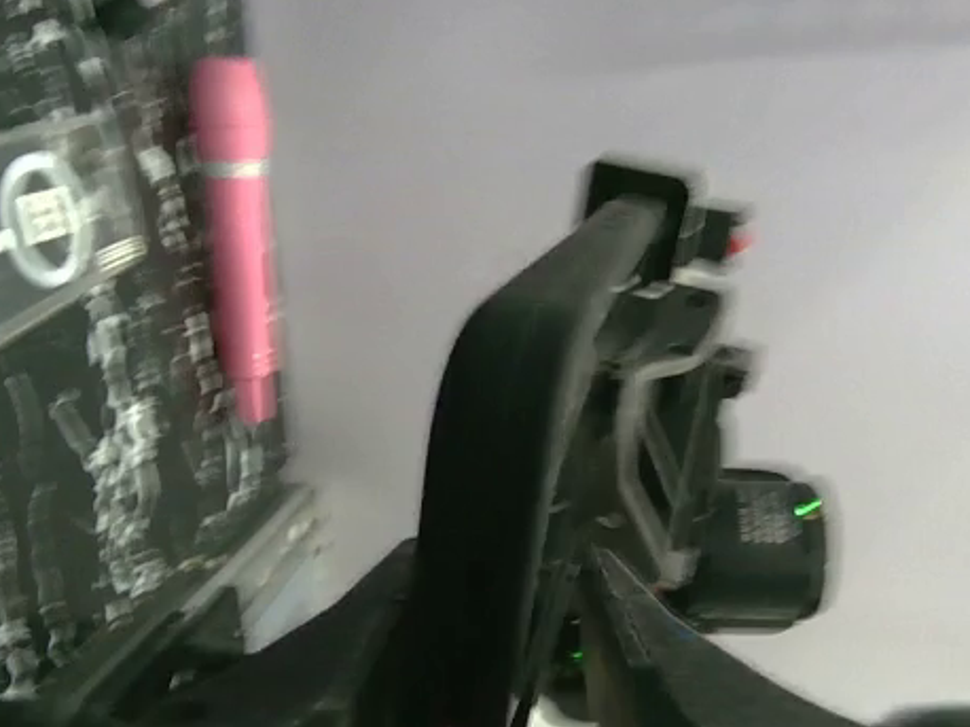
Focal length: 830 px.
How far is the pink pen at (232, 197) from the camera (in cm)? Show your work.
Physical size: about 22.8 cm
Opposite edges: (227, 57), (240, 415)
Size in pixels = sqrt((240 - 227)^2 + (415 - 57)^2) = 358 px
Distance = focal length * physical size / size in pixels = 830 * 22.8 / 358 = 52.9 cm
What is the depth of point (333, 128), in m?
0.65
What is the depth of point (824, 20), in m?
0.59
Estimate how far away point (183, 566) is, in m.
0.52
